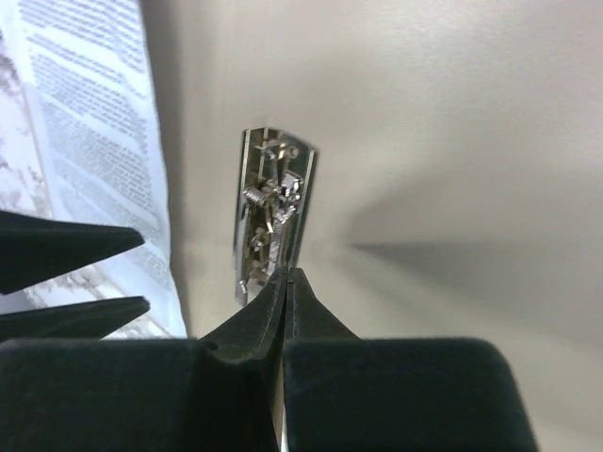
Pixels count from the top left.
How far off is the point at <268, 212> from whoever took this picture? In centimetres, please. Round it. roughly 18 centimetres
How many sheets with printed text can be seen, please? There is one sheet with printed text.
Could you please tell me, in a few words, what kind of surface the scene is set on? A plain, light beige surface
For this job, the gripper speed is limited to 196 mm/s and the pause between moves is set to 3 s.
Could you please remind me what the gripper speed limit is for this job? The gripper speed is limited to 196 mm/s.
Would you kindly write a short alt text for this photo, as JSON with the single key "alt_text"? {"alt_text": "Dark gripper jaws near a small shiny metal object on a plain surface, with a printed sheet at the left"}
